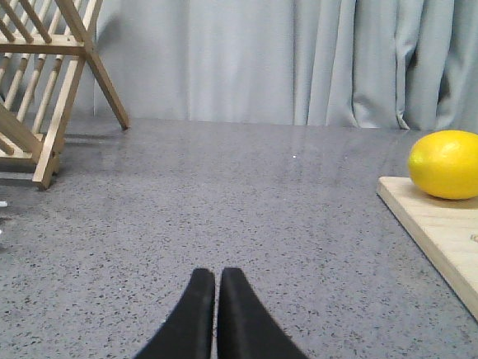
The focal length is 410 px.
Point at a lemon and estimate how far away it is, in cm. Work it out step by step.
Location: (446, 163)
Edge pixels: (444, 130), (444, 198)
Size in the image = 198 - 130 = 68 px
Physical size ~ 6.1 cm
Depth = focal length * physical size / size in the image = 410 * 6.1 / 68 = 36.8 cm
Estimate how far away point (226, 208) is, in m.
0.397
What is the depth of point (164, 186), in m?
0.448
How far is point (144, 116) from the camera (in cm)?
76.1
